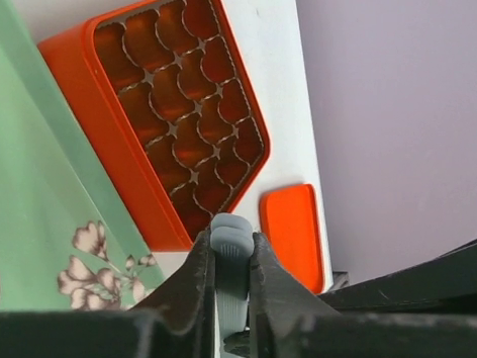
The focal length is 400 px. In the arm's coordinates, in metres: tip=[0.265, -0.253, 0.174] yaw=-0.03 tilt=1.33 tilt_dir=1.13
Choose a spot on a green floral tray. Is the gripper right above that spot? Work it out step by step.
Green floral tray: pixel (40, 214)
Going straight down, the gripper lands at: (4, 257)
Gap right in the image ≈ 0.019 m
Gap up in the image ≈ 0.029 m
Image right, in the arm's axes = (cos(yaw), sin(yaw)) = (cos(-0.03), sin(-0.03)) = (1.000, -0.030)
Image up, in the arm's axes = (-sin(yaw), cos(yaw)) = (0.030, 1.000)
Move = gap right · image right + gap up · image up = 0.019 · (1.000, -0.030) + 0.029 · (0.030, 1.000) = (0.020, 0.028) m
New position = tip + move = (0.265, -0.253) + (0.020, 0.028) = (0.285, -0.225) m
Length of the move = √(0.020² + 0.028²) = 0.034 m
Lined up (within 0.02 m)? 0.034 ≥ 0.02, so no
